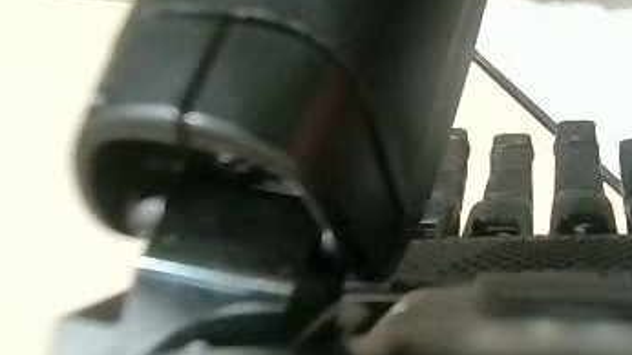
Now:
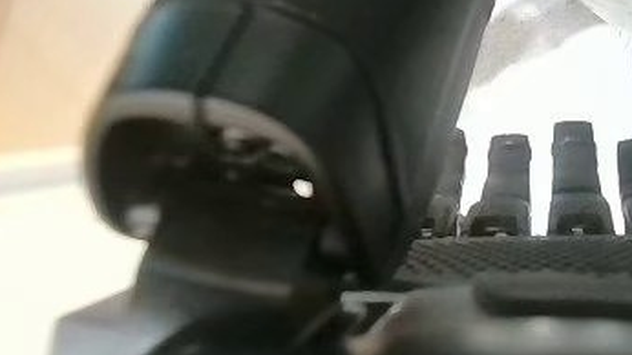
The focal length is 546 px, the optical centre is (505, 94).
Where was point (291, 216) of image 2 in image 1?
on the gripper
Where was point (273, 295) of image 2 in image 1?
on the gripper
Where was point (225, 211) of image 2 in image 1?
on the gripper
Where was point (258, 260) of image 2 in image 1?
on the gripper
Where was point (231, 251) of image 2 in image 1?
on the gripper
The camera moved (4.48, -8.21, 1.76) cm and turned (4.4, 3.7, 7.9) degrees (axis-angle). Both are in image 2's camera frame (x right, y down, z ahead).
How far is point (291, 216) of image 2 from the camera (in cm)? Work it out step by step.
Match in image 1: it moves with the camera, so can't triangulate
Depth by eye ≈ 5.6 cm
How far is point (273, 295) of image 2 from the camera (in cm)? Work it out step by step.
Match in image 1: it moves with the camera, so can't triangulate
Depth by eye ≈ 5.3 cm
